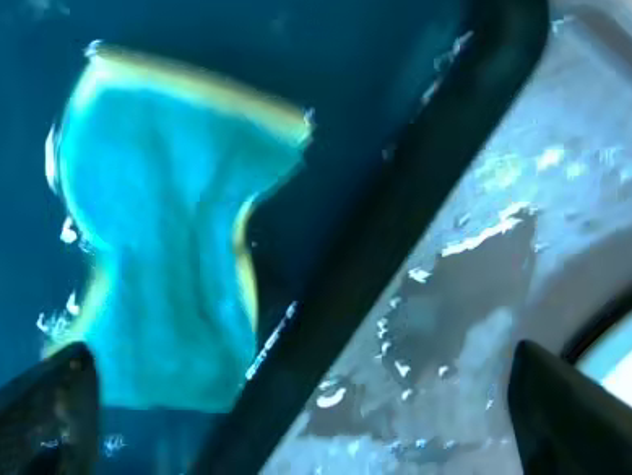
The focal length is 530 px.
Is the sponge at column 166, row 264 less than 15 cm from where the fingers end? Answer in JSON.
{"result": true}

